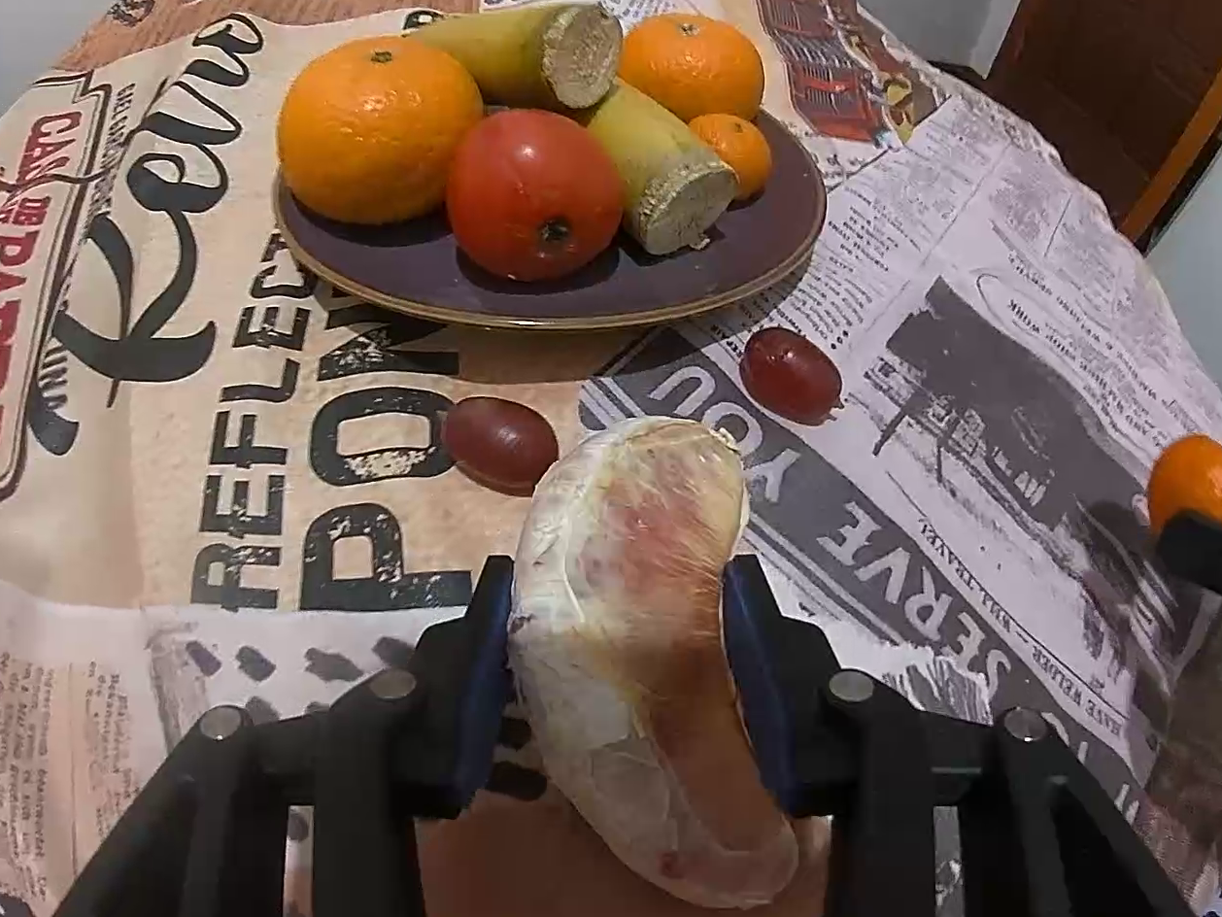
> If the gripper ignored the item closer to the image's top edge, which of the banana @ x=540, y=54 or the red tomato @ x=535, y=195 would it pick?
the red tomato
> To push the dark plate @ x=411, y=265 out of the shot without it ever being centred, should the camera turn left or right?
right
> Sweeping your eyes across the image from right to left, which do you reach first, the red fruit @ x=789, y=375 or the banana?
the red fruit
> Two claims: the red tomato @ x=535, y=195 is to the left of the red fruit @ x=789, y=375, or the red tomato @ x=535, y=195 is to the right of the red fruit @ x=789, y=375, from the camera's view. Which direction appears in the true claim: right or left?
left
